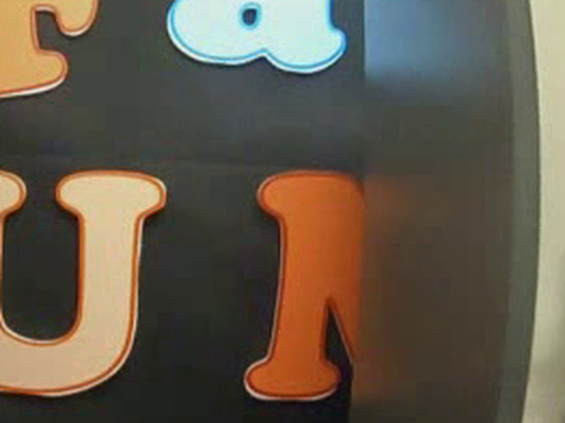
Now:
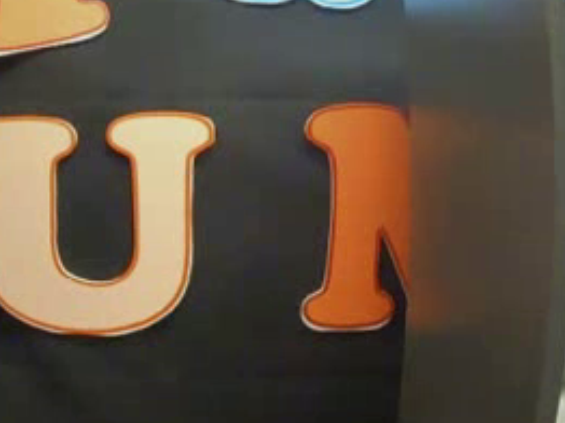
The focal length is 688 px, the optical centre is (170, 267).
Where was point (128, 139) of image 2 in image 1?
[77, 197]
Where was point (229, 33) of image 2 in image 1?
[187, 92]
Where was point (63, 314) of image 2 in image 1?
[2, 371]
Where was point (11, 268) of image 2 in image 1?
out of view
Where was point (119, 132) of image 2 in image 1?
[69, 190]
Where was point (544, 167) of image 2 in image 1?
[502, 245]
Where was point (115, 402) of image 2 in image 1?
out of view
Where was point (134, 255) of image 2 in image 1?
[78, 316]
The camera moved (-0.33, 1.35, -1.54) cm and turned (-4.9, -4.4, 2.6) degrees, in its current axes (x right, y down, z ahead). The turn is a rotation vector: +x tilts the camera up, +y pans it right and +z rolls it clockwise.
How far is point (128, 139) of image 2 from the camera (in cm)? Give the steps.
Match in image 1: (77, 197)
Lens distortion: too large to triangulate
Estimated depth ≈ 87.2 cm
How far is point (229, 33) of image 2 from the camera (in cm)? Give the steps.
Match in image 1: (187, 92)
Lens distortion: too large to triangulate
Estimated depth ≈ 85.9 cm
